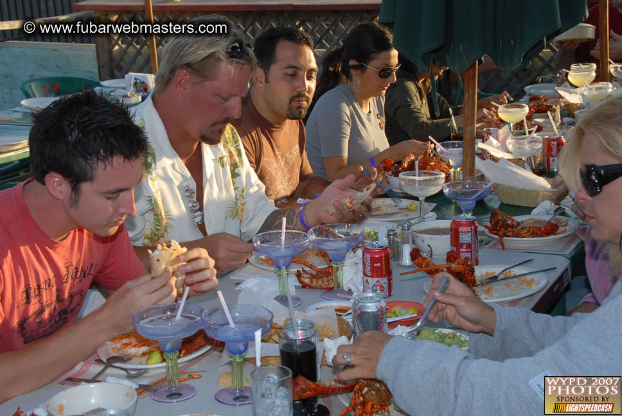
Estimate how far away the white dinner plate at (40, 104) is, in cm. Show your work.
Opposite edges: (20, 101), (59, 98)
Real size parallel to the image plane ≈ 34.9 cm
Apparent size = √((59 − 20)² + (101 − 98)²) = 39 px
Focal length ≈ 630 px
Depth = focal length × real size ÷ apparent size = 630 × 34.9 ÷ 39 = 563.8 cm
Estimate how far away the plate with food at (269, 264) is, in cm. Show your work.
Opposite edges: (250, 263), (327, 255)
Real size parallel to the image plane ≈ 34.0 cm
Apparent size = √((327 − 250)² + (263 − 255)²) = 77 px
Depth = focal length × real size ÷ apparent size = 630 × 34.0 ÷ 77 = 278.2 cm
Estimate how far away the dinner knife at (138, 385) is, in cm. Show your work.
Opposite edges: (67, 377), (159, 387)
Real size parallel to the image plane ≈ 25.9 cm
Apparent size = √((159 − 67)² + (387 − 377)²) = 93 px
Depth = focal length × real size ÷ apparent size = 630 × 25.9 ÷ 93 = 175.5 cm
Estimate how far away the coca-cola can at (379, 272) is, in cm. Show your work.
Opposite edges: (377, 242), (377, 293)
Real size parallel to the image plane ≈ 19.0 cm
Apparent size = 293 − 242 = 51 px
Depth = focal length × real size ÷ apparent size = 630 × 19.0 ÷ 51 = 234.7 cm
